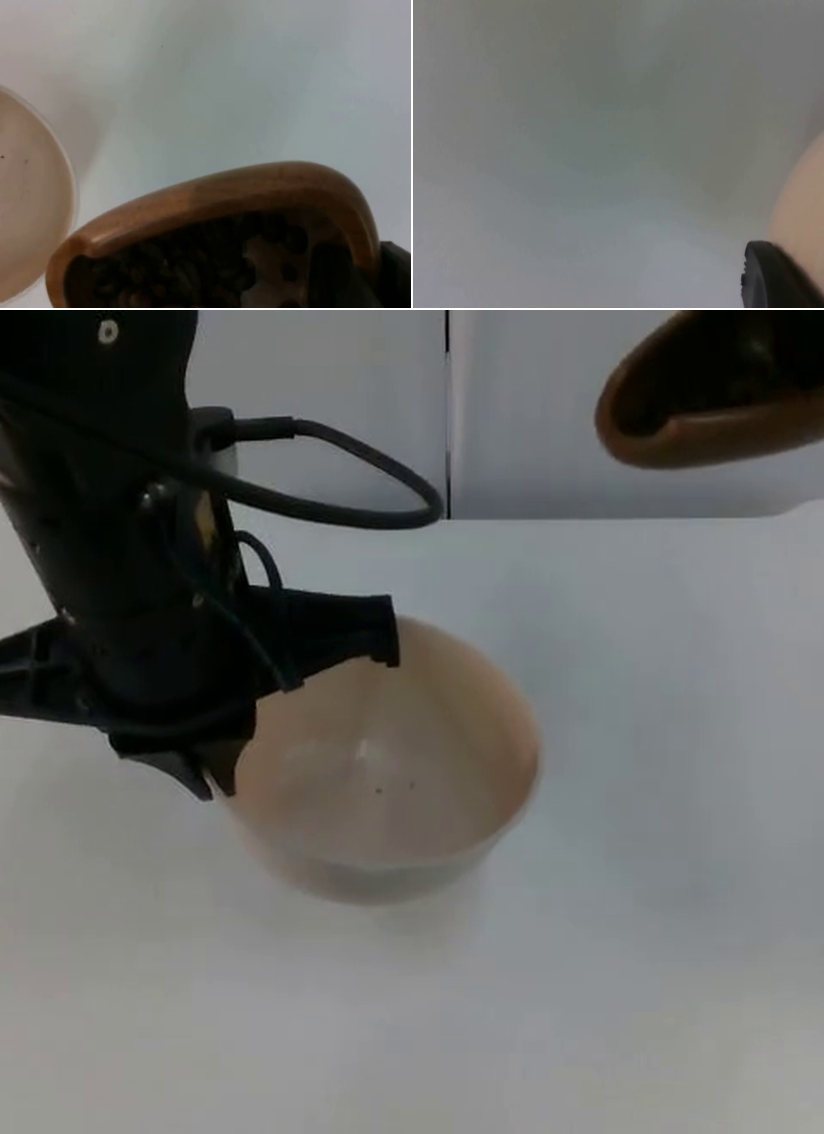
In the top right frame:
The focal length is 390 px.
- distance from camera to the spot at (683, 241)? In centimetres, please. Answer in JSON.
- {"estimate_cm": 23.2}
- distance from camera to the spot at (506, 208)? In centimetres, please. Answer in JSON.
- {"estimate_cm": 22.7}
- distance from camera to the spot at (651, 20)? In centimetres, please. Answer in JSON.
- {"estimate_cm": 21.7}
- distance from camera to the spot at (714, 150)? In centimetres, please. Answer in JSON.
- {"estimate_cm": 22.6}
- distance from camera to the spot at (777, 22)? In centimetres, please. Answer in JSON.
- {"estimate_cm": 21.2}
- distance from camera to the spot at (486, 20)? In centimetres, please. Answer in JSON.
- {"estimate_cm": 21.5}
